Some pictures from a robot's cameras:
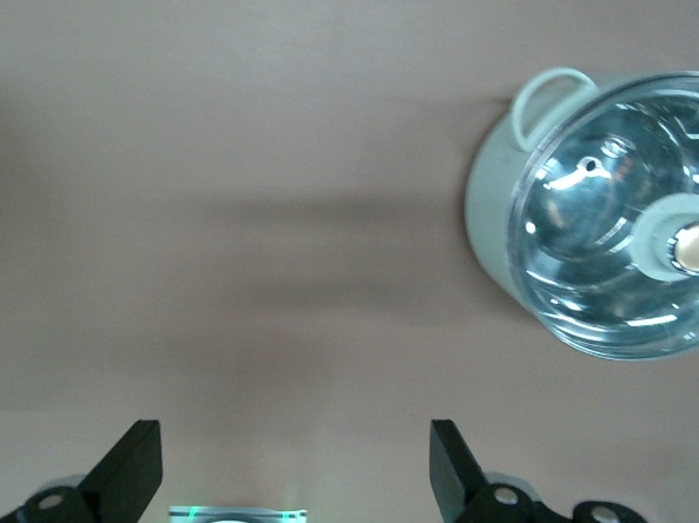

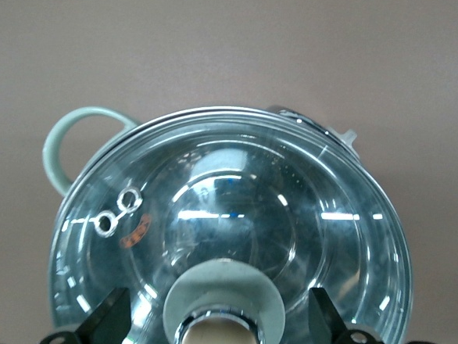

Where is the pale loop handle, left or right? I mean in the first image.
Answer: right
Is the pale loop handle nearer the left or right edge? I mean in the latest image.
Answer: left
